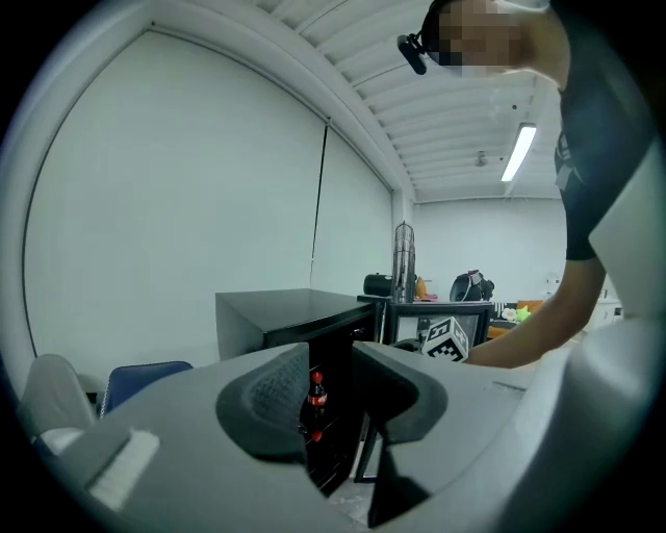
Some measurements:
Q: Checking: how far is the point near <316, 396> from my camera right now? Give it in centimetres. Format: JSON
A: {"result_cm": 37.8}
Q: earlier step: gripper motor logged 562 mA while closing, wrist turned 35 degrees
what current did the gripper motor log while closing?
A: 562 mA
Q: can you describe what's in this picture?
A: a fisheye view from a gripper in a white-walled room, with a black cabinet ahead and a person in a dark shirt leaning in on the right near a cube with black and white markers.
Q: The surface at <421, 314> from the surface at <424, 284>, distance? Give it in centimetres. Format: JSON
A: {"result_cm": 250.5}
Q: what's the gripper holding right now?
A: nothing, it's empty
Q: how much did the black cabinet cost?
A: can't tell from the photo
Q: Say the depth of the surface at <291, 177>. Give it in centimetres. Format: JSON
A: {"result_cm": 98.7}
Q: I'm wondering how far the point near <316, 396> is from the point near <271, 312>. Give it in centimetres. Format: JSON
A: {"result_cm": 31.3}
